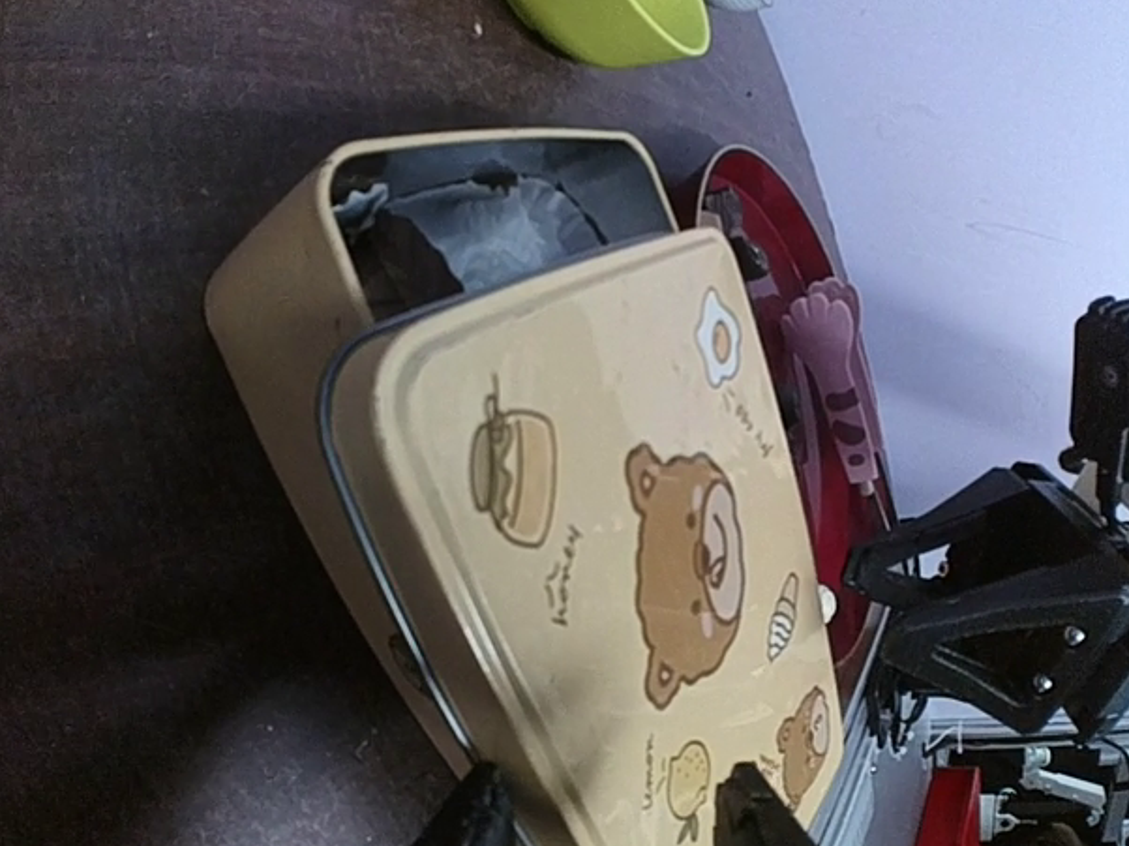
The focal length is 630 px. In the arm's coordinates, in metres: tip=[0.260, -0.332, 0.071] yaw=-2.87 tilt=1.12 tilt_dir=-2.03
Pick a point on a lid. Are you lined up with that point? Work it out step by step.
Lid: at (565, 466)
Spot straight below the gripper: (580, 786)
Gap right in the image ≈ -0.013 m
Gap up in the image ≈ 0.053 m
Image right, in the arm's axes = (cos(yaw), sin(yaw)) = (cos(-2.87), sin(-2.87)) = (-0.963, -0.268)
Image up, in the arm's axes = (-sin(yaw), cos(yaw)) = (0.268, -0.963)
Move = gap right × image right + gap up × image up = -0.013 × (-0.963, -0.268) + 0.053 × (0.268, -0.963) = (0.027, -0.048) m
Target = tip + move = (0.260, -0.332) + (0.027, -0.048) = (0.287, -0.380) m
Distance to move = √(0.027² + (-0.048)²) = 0.055 m
Lined up (within 0.02 m)? 0.055 ≥ 0.02, so no
